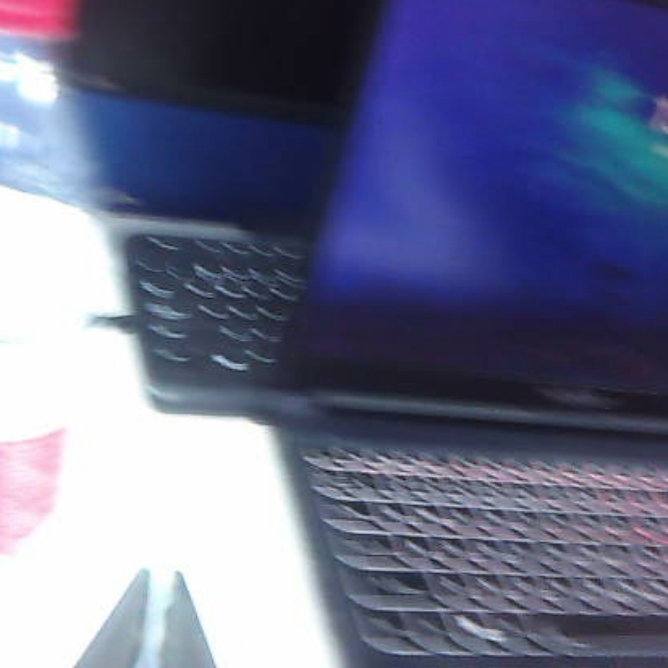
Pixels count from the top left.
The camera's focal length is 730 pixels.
Depth-wise, along the approach, the laptop @ <508, 541> lies in front of the fingers by 7.0 inches.
Measured sideways from the fingers, the position of the laptop @ <508, 541> is 5.4 inches right.
